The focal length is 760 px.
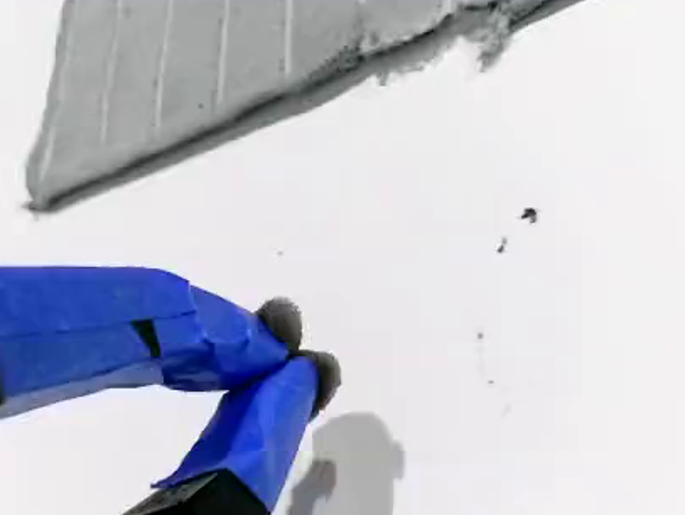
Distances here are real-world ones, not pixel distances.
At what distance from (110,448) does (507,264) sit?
0.115 meters

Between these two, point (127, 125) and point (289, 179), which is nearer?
point (289, 179)

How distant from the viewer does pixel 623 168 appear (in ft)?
0.491

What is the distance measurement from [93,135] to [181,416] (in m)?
0.114

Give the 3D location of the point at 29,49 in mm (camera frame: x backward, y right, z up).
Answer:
(-323, -128, 85)

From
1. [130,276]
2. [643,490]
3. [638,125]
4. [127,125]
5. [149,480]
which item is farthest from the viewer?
[127,125]

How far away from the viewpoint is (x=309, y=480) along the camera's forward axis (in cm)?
16.0

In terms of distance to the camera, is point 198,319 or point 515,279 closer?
point 198,319

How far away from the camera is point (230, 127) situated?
0.738ft

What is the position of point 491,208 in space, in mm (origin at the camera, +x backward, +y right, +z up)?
(-163, 32, 11)

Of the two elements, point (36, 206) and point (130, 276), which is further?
point (36, 206)

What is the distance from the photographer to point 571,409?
13.5cm

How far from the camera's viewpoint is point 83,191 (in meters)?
0.257

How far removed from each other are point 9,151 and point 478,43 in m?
0.195

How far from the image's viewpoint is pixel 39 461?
214 mm

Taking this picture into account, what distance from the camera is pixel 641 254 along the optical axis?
0.140m

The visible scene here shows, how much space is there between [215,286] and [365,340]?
53mm

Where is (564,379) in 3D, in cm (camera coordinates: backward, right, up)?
(-13.8, 4.1, -2.2)

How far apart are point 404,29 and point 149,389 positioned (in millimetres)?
112

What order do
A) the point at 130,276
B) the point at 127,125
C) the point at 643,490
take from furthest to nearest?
the point at 127,125 > the point at 643,490 > the point at 130,276

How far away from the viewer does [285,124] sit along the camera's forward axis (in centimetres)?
21.2

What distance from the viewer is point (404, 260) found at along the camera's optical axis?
0.560 feet

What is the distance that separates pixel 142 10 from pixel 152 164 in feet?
0.220
